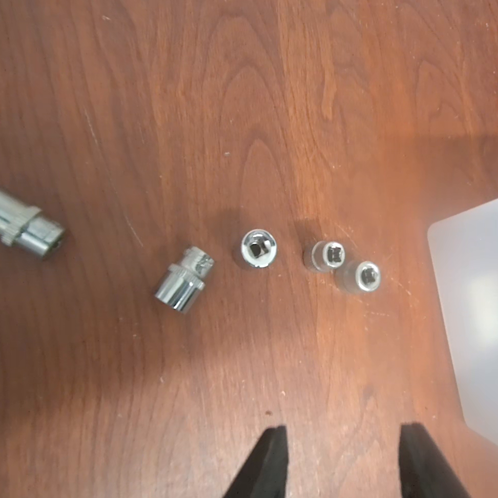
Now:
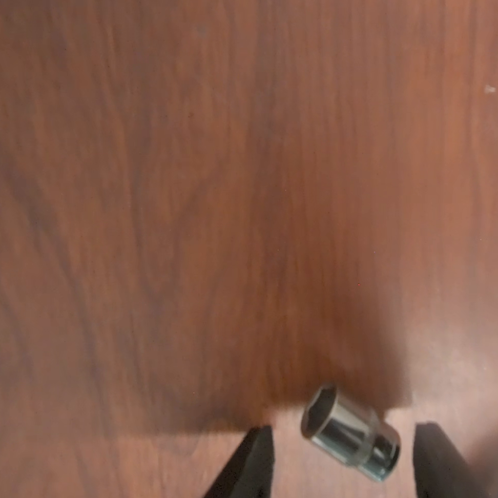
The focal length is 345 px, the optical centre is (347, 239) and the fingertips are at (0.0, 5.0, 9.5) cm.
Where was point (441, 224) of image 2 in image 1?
[87, 91]
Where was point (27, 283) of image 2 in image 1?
out of view
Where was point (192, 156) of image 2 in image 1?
out of view
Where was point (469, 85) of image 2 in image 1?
[90, 13]
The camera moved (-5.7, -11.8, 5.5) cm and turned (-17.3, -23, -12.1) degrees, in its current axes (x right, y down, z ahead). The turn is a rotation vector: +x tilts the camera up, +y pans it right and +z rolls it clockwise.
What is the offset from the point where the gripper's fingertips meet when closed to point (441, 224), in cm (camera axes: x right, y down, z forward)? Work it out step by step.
Match in image 1: (87, 91)
Lens distortion: small
With the camera's turn undone = (87, 91) rotated by (17.3, 23, 12.1) degrees = (277, -52)
Shift in y = -52 − 224 = -276 px
Pixels from centre = -52 − 239 = -291 px
Depth = (focal length × move down − pixels from centre × move ahead) ÷ shift = (345 × (-11.8) − (-291) × 5.5) ÷ (-276) = (-4071 − (-1600.5)) ÷ (-276) = -2470.5 ÷ (-276) = 9.0 cm
Right of the camera = (x − centre x) × depth ÷ focal length = (441 − 347) × 9.0 ÷ 345 = 2.5 cm
Down from the camera = (y − centre y) × depth ÷ focal length = (224 − 239) × 9.0 ÷ 345 = -0.4 cm
From the fingertips = (right, down, depth) − fingertips = (2.5, -0.4, 9.0) − (0.0, 5.0, 9.5) = (2.5, -5.4, -0.5) cm
If I closed now, would that point be between the fingertips? no
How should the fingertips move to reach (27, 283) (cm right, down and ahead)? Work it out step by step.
Match in image 1: out of view, so can't triangulate
Depth ≈ 8.6 cm
Right of the camera = (x − centre x) × depth ÷ focal length = (27 − 347) × 8.6 ÷ 345 = -8.0 cm
Down from the camera = (y − centre y) × depth ÷ focal length = (283 − 239) × 8.6 ÷ 345 = 1.1 cm
From the fingertips = (right, down, depth) − fingertips = (-8.0, 1.1, 8.6) − (0.0, 5.0, 9.5) = (-8.0, -3.9, -0.9) cm
If I closed now, would that point be between the fingertips? no
